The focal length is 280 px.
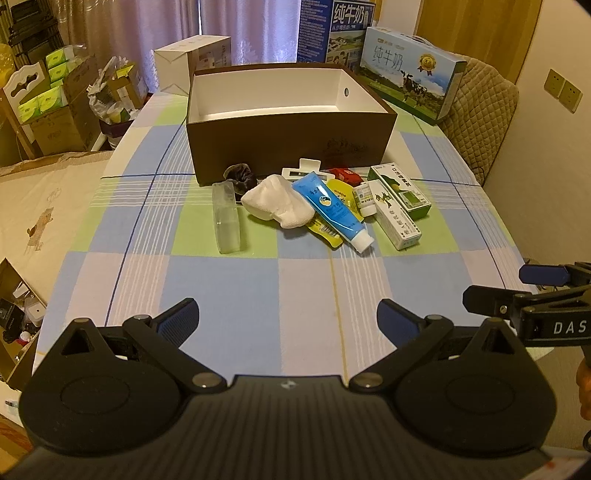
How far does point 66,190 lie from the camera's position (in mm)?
798

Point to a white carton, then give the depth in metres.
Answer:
(395, 218), 0.397 metres

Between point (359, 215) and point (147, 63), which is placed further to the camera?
point (147, 63)

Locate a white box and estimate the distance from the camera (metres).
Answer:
(192, 63), 0.575 metres

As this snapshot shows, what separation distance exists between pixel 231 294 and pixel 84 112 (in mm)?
1228

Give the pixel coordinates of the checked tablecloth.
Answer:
(259, 288)

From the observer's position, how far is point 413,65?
0.581 m

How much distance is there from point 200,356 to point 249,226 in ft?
0.649

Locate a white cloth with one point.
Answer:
(275, 207)

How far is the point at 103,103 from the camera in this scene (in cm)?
92.3

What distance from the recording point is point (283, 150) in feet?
1.421

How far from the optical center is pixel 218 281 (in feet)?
1.123

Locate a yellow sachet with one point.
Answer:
(325, 231)

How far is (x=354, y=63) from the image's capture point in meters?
0.699

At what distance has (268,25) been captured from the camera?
124.6 cm

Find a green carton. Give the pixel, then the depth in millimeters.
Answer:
(405, 190), 433 millimeters

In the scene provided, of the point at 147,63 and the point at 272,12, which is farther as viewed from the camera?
the point at 147,63

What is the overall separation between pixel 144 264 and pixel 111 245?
0.077m

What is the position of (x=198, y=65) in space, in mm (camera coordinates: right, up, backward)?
(-240, 447, -600)

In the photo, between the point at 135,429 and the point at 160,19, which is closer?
the point at 135,429

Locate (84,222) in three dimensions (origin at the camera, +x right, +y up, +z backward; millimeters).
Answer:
(-356, 23, -381)

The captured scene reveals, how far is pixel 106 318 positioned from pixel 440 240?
51.5 cm

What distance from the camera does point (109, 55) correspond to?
1.196m
